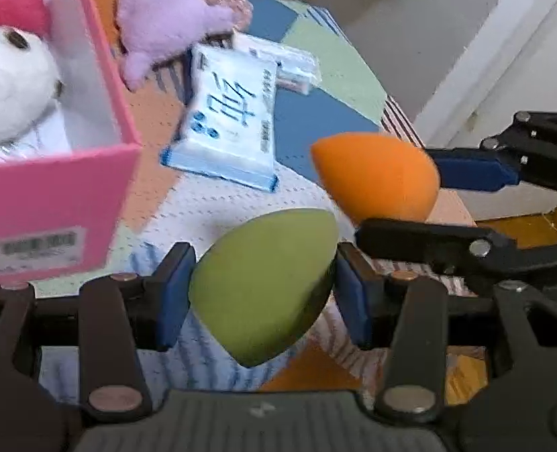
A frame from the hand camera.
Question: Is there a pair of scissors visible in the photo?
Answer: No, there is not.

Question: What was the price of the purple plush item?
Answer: The photo cannot show that.

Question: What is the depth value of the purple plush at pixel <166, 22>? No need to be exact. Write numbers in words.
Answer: Thirty-six centimetres.

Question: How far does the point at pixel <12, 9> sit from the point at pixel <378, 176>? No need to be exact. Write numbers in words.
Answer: Thirty centimetres.

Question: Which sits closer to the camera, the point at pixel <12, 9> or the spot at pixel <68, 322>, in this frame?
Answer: The spot at pixel <68, 322>.

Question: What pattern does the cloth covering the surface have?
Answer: The cloth has a multicolored patchwork pattern that includes striped sections.

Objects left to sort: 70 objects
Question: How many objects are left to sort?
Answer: There are 70 objects left to sort.

